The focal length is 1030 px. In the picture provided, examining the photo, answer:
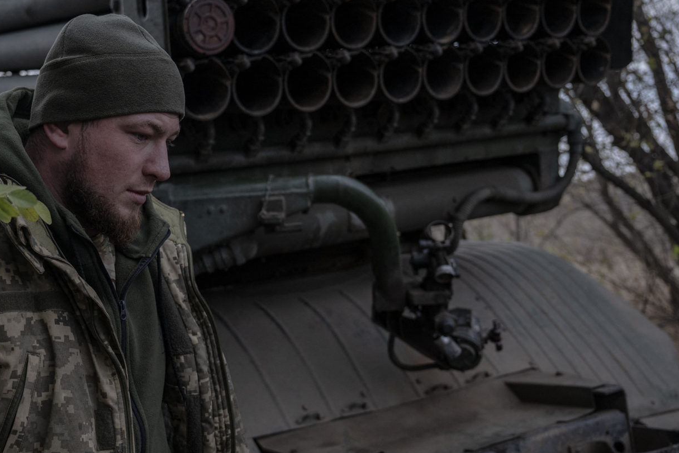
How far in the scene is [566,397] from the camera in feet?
13.0

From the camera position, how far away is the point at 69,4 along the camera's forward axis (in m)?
4.13

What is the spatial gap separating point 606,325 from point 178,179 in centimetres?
214

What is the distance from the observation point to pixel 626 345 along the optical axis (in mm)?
4648

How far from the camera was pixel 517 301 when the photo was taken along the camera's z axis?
15.4 feet

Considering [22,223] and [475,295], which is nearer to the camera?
[22,223]

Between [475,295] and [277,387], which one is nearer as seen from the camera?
[277,387]

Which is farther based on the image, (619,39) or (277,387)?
(619,39)

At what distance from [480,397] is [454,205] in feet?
2.88

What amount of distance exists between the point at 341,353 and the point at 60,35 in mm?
2080

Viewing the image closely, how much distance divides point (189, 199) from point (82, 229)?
1351mm

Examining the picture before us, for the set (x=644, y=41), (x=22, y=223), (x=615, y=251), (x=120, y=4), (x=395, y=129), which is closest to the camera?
(x=22, y=223)

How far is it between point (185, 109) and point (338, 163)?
1444mm

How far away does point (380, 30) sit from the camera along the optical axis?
389 centimetres

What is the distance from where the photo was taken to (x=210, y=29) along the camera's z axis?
3385 millimetres

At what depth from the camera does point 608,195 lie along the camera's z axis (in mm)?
8263

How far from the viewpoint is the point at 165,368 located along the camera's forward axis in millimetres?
2516

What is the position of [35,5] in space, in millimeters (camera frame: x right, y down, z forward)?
(-1333, -972, 4392)

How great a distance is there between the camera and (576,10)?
174 inches

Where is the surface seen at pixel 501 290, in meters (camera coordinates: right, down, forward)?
(0.70, 0.28, 4.71)

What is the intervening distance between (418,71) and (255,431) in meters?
1.51

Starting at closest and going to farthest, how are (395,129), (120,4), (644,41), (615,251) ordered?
1. (120,4)
2. (395,129)
3. (644,41)
4. (615,251)

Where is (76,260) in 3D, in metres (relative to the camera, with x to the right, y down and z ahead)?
(-0.60, 0.08, 2.29)
